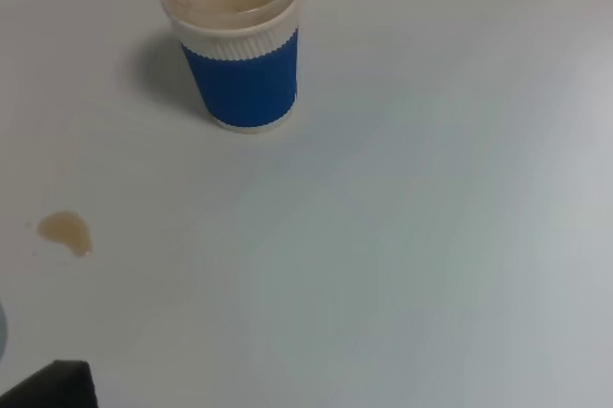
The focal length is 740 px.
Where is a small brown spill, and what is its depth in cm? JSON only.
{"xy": [62, 227], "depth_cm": 41.1}
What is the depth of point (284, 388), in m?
0.36
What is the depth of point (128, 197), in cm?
42.6
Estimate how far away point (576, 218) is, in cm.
42.5
